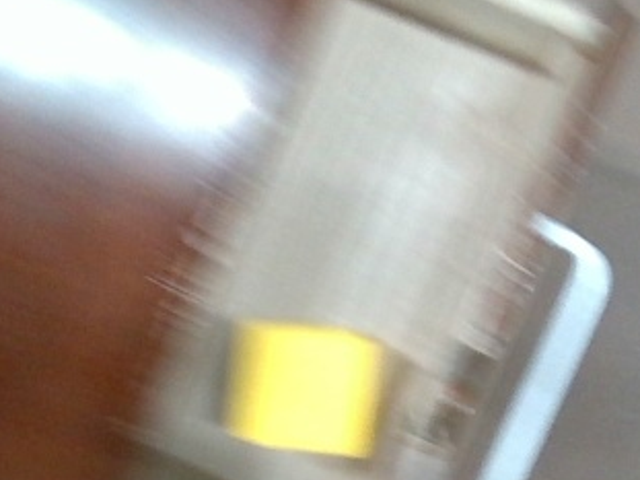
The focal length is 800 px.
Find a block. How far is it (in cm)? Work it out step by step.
Pixel: (303, 388)
Edge pixels: (298, 453), (316, 326)
Size in pixels = √((316 - 298)² + (453 - 326)²) = 128 px
Physical size ≈ 5.5 cm
Depth = focal length · physical size / size in pixels = 800 · 5.5 / 128 = 34.4 cm
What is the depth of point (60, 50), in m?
0.29
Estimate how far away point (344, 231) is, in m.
0.37
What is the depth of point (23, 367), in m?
0.30
